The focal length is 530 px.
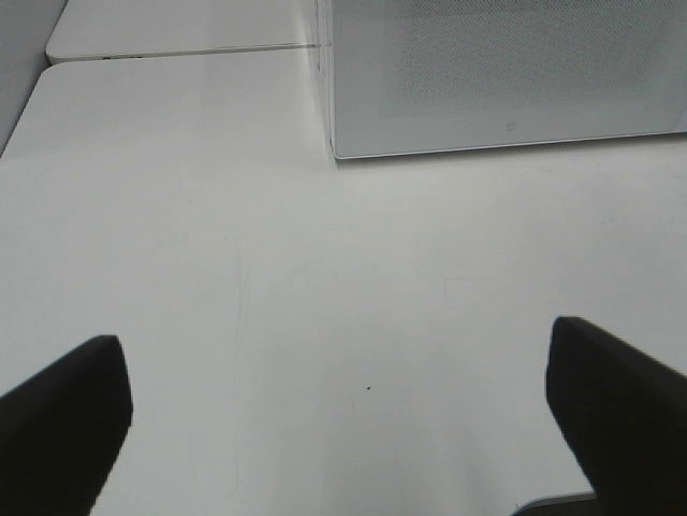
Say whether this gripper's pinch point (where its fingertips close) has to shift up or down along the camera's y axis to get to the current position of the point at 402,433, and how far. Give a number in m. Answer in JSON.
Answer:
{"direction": "down", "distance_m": 0.107}

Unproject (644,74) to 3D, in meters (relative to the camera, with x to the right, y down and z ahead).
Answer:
(0.281, -0.148, 0.497)

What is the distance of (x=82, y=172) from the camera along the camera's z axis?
553 millimetres

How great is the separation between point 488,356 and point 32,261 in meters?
0.400

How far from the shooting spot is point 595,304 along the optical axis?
1.434ft

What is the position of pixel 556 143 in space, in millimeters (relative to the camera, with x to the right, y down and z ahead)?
(229, -97, 568)

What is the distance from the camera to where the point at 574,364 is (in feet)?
0.360

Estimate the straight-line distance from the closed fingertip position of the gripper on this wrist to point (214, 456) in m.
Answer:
0.283

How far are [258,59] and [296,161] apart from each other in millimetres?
208

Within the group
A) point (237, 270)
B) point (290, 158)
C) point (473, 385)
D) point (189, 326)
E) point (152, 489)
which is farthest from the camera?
point (290, 158)

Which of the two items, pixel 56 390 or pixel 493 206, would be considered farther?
pixel 493 206

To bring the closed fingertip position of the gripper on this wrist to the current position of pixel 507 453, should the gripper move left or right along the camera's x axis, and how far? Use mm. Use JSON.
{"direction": "right", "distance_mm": 112}

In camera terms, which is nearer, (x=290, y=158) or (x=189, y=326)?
(x=189, y=326)

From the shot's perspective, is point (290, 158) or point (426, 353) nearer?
point (426, 353)

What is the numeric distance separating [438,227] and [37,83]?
0.533m

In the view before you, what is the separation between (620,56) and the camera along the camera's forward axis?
1.569 feet

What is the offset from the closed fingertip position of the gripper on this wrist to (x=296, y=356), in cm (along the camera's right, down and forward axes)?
(-3.5, 6.3, 29.1)

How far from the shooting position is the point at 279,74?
666mm

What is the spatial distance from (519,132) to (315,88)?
0.818ft

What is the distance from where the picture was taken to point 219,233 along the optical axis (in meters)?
0.495

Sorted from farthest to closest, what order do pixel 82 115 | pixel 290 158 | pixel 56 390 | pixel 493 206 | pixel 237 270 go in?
pixel 82 115 > pixel 290 158 > pixel 493 206 > pixel 237 270 > pixel 56 390

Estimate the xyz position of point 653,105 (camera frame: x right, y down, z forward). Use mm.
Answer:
(307, -126, 526)

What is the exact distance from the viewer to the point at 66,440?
9.6 cm

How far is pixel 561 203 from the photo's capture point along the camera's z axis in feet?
1.683

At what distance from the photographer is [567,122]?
53.1 centimetres

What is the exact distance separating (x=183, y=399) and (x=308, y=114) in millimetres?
350

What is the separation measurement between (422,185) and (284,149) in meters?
0.154
